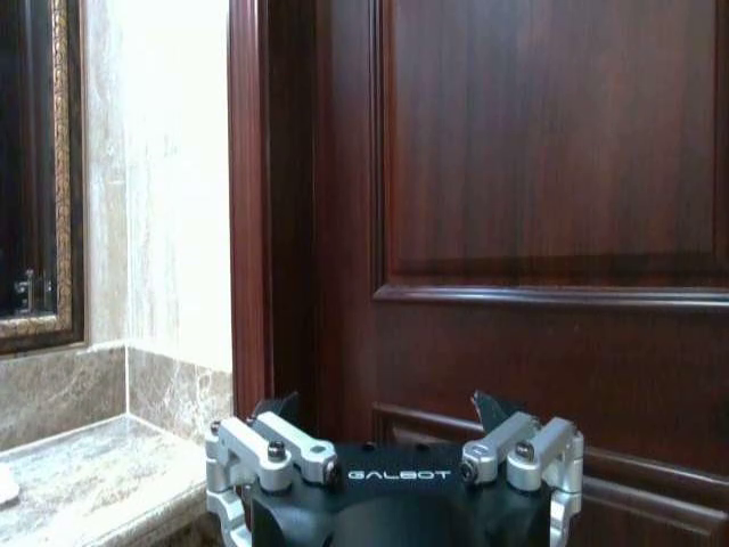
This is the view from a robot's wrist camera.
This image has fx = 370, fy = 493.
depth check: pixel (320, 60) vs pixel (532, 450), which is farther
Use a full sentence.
Checking pixel (320, 60) against pixel (532, 450), the farther from the camera turns out to be pixel (320, 60).
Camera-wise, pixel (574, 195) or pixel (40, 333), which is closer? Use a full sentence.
Between pixel (574, 195) and pixel (40, 333), the one closer to the camera is pixel (574, 195).
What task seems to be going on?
Possibly approaching or opening a door
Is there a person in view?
No, there is no person in view.
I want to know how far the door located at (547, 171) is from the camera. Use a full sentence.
From the lens, the door located at (547, 171) is about 44.2 cm away.
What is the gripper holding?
Nothing
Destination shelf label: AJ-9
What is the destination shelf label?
AJ-9
